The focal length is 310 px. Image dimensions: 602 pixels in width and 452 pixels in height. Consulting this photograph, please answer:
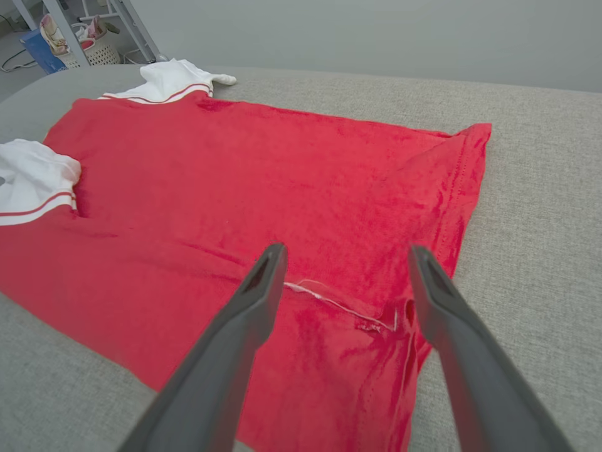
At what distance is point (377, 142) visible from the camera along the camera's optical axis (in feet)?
0.82

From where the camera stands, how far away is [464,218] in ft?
0.59

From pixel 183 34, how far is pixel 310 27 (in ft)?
1.11

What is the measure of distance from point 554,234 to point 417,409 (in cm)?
13.4

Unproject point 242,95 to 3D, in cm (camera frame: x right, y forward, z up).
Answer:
(-6.6, 35.6, 14.8)

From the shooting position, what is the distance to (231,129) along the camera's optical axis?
1.013ft

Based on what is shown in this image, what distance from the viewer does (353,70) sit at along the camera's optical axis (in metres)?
0.56

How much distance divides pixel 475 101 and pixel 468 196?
0.449 feet

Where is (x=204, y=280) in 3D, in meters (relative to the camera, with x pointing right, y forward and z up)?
(-0.063, 0.211, -0.036)

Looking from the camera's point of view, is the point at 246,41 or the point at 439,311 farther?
the point at 246,41

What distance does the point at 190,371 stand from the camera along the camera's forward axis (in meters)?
0.07

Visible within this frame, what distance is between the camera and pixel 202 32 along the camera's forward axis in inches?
26.58

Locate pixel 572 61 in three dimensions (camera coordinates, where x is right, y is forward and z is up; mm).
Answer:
(373, 374, 228)

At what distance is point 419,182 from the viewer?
211 millimetres

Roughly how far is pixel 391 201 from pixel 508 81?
1.298 feet

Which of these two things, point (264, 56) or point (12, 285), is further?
point (264, 56)

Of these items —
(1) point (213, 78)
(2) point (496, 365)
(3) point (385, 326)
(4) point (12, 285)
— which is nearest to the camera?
(2) point (496, 365)

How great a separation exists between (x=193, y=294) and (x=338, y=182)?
126mm

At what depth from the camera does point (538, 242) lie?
17.3cm

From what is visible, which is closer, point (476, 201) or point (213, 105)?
point (476, 201)

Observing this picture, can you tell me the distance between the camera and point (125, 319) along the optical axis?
21.3cm

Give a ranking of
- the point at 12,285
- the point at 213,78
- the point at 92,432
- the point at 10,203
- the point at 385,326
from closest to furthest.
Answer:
the point at 385,326, the point at 92,432, the point at 12,285, the point at 10,203, the point at 213,78

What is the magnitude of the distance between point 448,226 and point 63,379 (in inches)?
10.11
